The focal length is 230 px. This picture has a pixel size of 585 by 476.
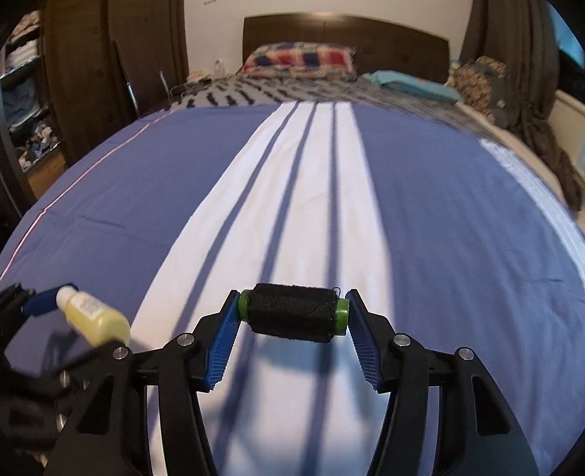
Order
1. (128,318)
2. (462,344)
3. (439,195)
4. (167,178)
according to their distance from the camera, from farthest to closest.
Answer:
(167,178) > (439,195) > (128,318) > (462,344)

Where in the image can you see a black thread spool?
[294,313]

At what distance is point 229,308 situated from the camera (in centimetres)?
9.4

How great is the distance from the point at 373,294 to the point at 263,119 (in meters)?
0.466

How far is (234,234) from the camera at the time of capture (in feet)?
0.717

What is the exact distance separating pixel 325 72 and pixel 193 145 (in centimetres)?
101.0

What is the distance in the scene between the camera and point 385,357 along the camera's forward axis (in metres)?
0.064

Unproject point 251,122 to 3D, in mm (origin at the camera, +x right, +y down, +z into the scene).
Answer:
(-91, -256, 467)

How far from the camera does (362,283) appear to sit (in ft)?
0.568

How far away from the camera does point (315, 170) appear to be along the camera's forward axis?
30.1cm

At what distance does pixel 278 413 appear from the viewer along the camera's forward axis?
10.9 cm

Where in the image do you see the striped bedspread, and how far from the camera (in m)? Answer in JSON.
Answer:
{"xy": [423, 201], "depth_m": 0.250}

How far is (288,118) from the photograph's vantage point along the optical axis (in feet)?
1.578

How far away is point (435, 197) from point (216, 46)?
1937 millimetres

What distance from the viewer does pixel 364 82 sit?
1.029 metres

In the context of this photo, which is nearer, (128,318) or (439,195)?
(128,318)

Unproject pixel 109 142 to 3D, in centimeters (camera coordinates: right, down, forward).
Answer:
(-52.8, -27.8, 47.5)

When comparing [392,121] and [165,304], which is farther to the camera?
[392,121]

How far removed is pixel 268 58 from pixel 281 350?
1.413 metres
